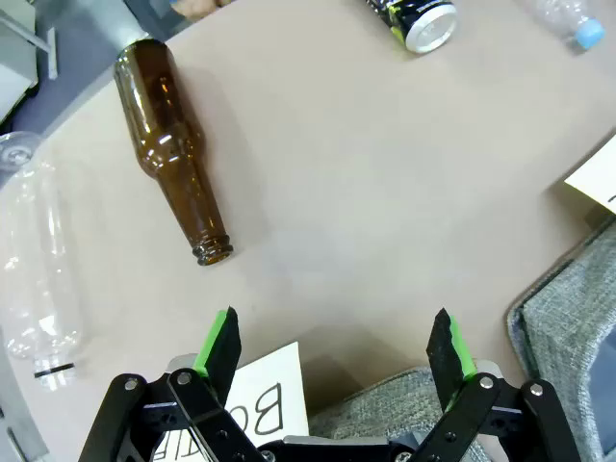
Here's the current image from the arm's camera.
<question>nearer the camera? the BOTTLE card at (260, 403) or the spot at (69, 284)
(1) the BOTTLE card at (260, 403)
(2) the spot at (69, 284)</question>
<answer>(1)</answer>
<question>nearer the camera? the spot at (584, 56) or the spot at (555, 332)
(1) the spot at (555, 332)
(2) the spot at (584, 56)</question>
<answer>(1)</answer>
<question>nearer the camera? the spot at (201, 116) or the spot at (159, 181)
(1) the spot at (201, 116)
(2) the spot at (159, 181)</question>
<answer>(2)</answer>
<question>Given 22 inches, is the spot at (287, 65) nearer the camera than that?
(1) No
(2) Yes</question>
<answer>(2)</answer>
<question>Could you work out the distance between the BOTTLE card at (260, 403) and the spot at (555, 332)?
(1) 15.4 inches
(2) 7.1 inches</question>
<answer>(2)</answer>
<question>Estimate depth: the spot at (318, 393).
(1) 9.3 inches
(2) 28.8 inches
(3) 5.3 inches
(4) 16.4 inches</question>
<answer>(1)</answer>
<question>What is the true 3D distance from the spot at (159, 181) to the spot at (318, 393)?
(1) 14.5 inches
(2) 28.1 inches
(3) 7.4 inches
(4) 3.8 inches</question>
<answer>(3)</answer>
